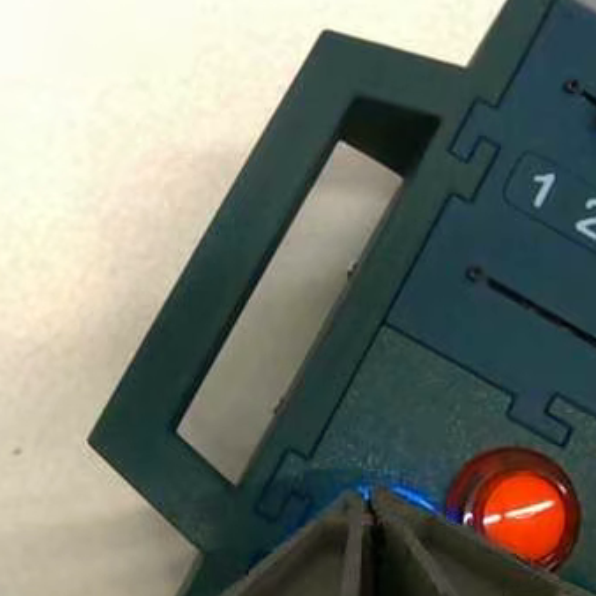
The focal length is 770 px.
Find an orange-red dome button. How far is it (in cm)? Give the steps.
Pixel: (510, 506)
Endpoints: (462, 469), (576, 532)
Apparent size = sqrt((576 - 462)^2 + (532 - 469)^2) = 130 px
Physical size: about 3.1 cm
Depth = focal length * physical size / apparent size = 770 * 3.1 / 130 = 18.4 cm
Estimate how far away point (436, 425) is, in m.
0.183
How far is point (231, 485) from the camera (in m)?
0.177
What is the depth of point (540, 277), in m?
0.189
